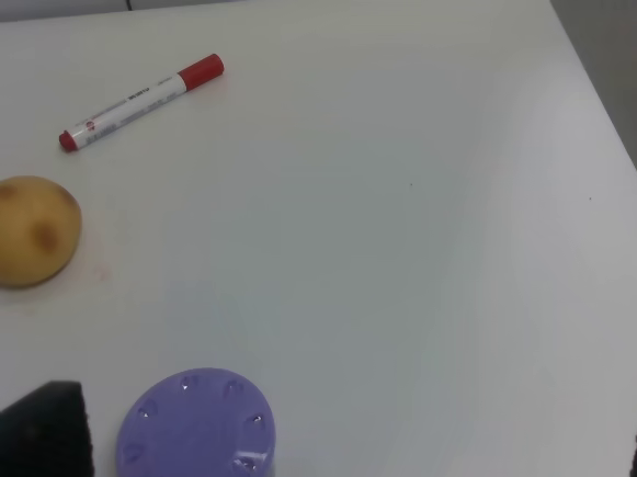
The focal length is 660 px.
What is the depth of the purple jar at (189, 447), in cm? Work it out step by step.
True span ~ 7.5 cm
Opposite edges: (116, 447), (274, 447)
Apparent span = 274 - 116 = 158 px
Distance = focal length * true span / apparent span = 660 * 7.5 / 158 = 31.3 cm
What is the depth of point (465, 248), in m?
0.46
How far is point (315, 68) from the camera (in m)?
0.57
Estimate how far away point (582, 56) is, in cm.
80.4
